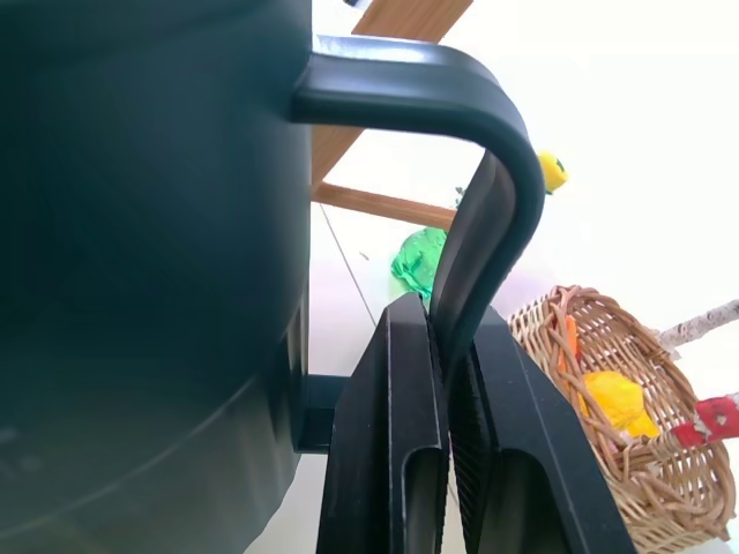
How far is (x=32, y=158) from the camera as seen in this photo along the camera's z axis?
48 mm

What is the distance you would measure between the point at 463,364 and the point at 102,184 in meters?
0.055

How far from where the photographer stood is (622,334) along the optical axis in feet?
1.306

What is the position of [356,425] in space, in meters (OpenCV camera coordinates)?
(-0.001, 0.020, 0.063)

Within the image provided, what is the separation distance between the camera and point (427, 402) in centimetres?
6.3

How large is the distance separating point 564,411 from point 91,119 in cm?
6.9

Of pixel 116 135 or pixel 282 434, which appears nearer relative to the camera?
pixel 116 135

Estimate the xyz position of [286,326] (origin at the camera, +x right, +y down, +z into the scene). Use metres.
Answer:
(-0.013, 0.008, 0.076)

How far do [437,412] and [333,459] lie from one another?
1.5 cm

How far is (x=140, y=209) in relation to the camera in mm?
55

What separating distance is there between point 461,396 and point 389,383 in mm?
13

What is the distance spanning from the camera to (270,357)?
0.248 feet

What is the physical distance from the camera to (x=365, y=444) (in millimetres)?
60

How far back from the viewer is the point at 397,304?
0.085 m

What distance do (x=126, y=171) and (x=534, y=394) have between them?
0.199ft

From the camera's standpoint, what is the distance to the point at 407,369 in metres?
0.068

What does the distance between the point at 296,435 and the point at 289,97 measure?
71mm

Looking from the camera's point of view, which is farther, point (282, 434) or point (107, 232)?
point (282, 434)

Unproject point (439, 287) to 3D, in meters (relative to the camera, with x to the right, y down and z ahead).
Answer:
(0.013, 0.002, 0.078)

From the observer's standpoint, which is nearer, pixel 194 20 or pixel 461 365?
pixel 194 20

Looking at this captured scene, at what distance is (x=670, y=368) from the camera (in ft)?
1.251
